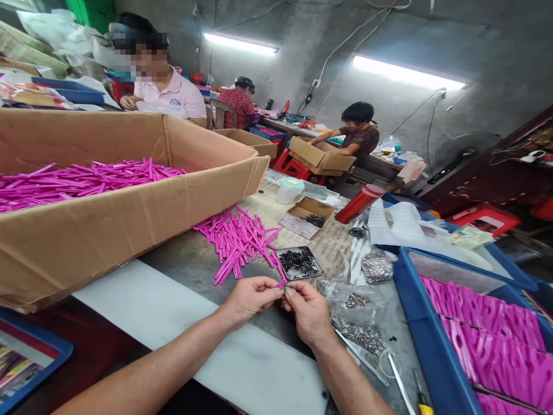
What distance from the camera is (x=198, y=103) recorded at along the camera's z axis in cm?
104.5

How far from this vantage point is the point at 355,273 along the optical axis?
0.463 meters

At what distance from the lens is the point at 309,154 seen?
1.467 m

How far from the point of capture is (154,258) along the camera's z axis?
13.76 inches

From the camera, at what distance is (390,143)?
2224 millimetres

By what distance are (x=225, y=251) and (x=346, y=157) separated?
4.402 ft

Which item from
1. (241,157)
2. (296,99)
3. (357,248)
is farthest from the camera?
(296,99)

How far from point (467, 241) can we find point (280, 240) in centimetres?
74.0

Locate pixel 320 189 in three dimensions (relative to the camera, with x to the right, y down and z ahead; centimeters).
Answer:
(18.7, -10.3, 77.7)

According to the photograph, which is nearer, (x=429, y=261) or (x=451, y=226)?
(x=429, y=261)

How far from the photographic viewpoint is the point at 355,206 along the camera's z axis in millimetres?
599

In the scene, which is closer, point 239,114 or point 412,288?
point 412,288

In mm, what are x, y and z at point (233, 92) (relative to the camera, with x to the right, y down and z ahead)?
(-459, -1609, 1903)

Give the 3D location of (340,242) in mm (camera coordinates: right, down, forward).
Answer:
(196, 143, 553)

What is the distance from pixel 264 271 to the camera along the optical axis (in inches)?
15.43

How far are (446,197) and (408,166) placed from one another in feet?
2.655

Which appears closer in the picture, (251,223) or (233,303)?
(233,303)

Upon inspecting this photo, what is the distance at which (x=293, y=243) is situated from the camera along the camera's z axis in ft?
1.635

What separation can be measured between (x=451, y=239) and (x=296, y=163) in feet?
4.062

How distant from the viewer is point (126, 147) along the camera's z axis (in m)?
0.438

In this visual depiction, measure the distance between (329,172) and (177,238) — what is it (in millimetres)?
1369

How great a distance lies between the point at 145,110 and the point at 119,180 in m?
0.510

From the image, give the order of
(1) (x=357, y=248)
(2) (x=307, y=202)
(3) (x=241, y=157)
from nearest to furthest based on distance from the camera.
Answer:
(3) (x=241, y=157)
(1) (x=357, y=248)
(2) (x=307, y=202)
